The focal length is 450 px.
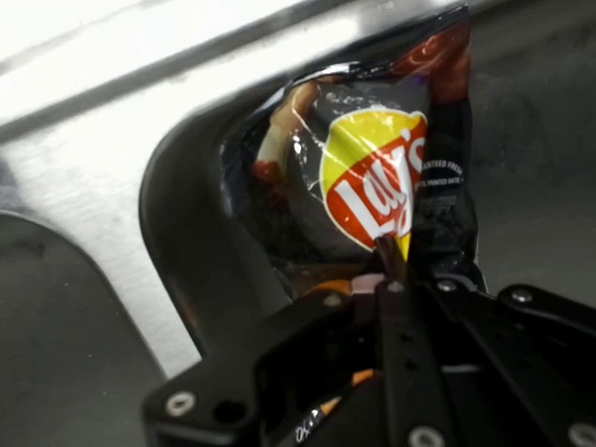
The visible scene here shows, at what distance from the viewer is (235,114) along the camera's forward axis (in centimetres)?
19.4

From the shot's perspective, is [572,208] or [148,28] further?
[572,208]

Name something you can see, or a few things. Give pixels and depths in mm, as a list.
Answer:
- bag [371,180]: 147 mm

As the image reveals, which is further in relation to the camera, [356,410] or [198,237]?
[198,237]

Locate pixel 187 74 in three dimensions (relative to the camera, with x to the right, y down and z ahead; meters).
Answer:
(-0.042, -0.057, 0.174)

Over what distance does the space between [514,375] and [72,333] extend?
1.133ft

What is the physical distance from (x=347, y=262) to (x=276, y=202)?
33mm

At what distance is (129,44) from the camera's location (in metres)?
0.17

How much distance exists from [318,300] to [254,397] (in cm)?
3.7

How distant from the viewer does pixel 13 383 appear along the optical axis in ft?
1.20

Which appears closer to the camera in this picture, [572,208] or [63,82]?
[63,82]

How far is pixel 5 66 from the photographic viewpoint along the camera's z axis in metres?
0.17

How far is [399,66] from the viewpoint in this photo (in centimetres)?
15.1

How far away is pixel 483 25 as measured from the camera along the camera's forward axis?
279 millimetres

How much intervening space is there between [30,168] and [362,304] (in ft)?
0.48

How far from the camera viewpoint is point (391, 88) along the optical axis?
14.9 cm

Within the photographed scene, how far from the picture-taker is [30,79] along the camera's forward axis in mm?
174

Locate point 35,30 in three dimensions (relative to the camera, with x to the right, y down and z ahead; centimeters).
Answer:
(-9.6, -7.1, 16.8)
